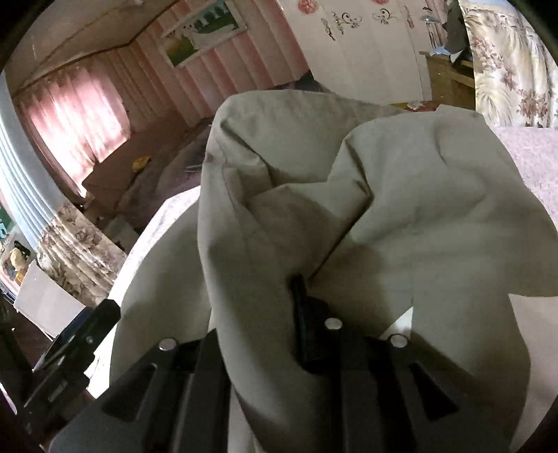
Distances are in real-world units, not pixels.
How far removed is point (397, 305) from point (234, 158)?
0.152m

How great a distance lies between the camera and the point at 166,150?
2.199 m

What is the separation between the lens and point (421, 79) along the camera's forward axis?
58.79 inches

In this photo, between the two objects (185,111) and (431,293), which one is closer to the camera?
(431,293)

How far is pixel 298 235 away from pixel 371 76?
7.950 feet

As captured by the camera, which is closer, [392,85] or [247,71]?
[392,85]

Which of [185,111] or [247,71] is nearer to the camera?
[247,71]

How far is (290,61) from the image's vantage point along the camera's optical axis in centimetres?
215.3

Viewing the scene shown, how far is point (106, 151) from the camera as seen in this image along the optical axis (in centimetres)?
181.3

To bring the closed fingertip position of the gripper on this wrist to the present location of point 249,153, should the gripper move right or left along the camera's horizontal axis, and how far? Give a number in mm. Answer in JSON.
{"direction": "left", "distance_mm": 25}

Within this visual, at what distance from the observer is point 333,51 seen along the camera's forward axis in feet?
5.138

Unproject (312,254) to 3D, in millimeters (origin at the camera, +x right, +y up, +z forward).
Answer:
(19, -15, 125)

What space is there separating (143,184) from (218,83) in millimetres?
1890

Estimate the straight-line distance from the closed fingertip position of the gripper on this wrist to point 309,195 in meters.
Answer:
0.062

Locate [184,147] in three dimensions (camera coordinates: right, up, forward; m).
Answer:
(-0.910, 0.773, 1.797)

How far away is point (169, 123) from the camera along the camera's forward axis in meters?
2.719

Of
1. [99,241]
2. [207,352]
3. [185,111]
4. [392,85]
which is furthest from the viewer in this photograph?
[185,111]

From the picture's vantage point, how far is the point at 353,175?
0.451 ft

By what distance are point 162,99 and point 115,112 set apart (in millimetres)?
1001

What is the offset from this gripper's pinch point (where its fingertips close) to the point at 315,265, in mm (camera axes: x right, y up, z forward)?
(20, 14, -3)

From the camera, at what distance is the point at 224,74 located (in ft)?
7.753

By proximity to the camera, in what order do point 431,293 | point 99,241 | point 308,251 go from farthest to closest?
point 99,241 > point 308,251 > point 431,293

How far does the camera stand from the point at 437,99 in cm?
118.8

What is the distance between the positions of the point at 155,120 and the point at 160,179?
1776 mm

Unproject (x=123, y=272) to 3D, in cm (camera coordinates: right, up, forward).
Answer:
(-30.2, -8.4, 32.7)

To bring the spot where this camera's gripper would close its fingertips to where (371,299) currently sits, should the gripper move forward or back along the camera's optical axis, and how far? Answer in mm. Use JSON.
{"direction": "back", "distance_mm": 22}

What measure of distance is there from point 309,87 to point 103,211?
7.970 feet
